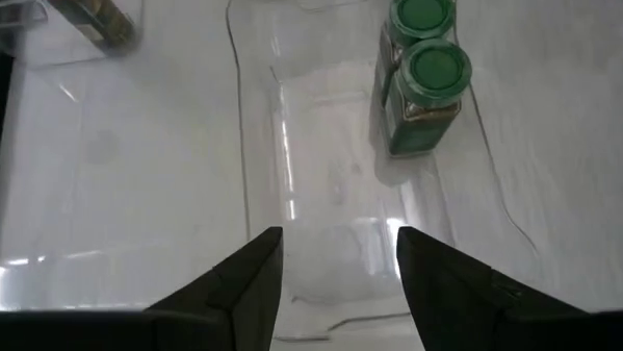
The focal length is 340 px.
**Question:** Tell me the distance from the camera to the point at [567, 332]. A rough figure will do.
**Answer:** I'd say 4 cm.

**Question:** Which sits further from the lens, the point at [284, 58] or the point at [611, 254]?
**Answer:** That's the point at [284, 58].

**Question:** How much farther from the viewer is the point at [100, 77] than the point at [335, 176]? A rough figure will do.
**Answer:** 6 cm more distance.

**Question:** Checking: how far is the point at [567, 332] from the point at [335, 176]? A rough figure will do.
**Answer:** It comes to 27 cm.

